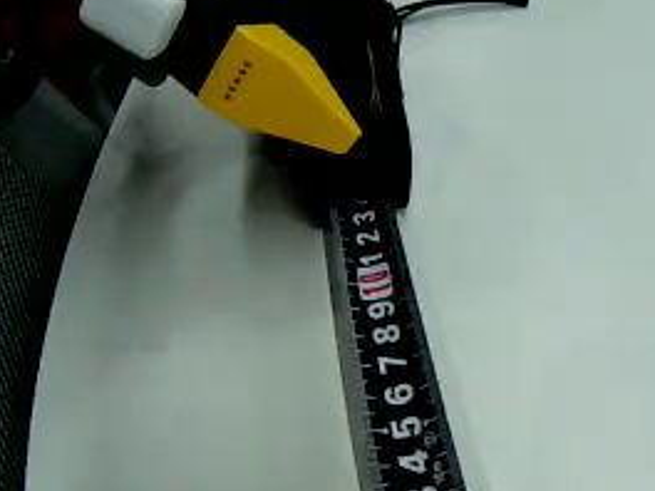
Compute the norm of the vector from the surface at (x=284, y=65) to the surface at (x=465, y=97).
12.5 cm
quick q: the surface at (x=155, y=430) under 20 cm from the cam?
yes
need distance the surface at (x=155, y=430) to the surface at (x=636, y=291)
17.0 cm
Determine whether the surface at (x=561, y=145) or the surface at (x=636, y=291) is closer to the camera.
the surface at (x=636, y=291)
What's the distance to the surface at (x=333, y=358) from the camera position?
16.4 cm
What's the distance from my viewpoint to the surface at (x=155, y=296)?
20.2 cm
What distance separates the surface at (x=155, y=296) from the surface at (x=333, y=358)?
8.2 cm
